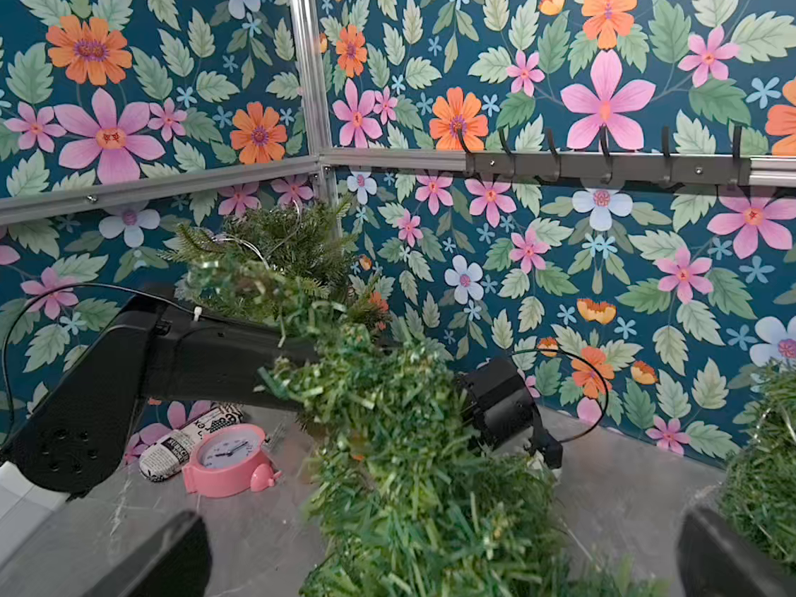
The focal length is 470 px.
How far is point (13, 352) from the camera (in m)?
0.676
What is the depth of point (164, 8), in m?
0.757
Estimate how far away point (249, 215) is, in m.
0.610
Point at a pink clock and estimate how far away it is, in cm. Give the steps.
Location: (228, 465)
Endpoints: (183, 468), (266, 454)
Size in the image = √((266 − 183)² + (468 − 454)²) = 84 px
Real size ≈ 11.7 cm
Depth = focal length × real size / size in the image = 470 × 11.7 / 84 = 65.5 cm
